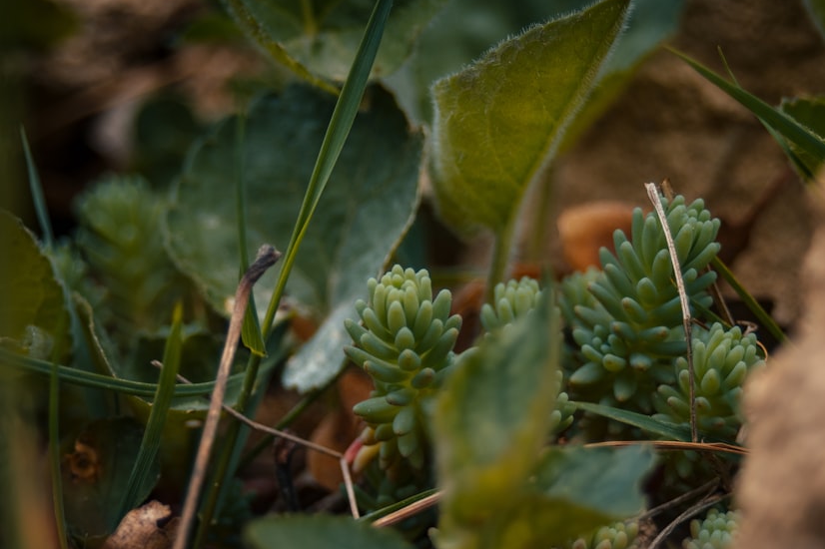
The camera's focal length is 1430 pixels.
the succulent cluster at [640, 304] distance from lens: 0.17 metres
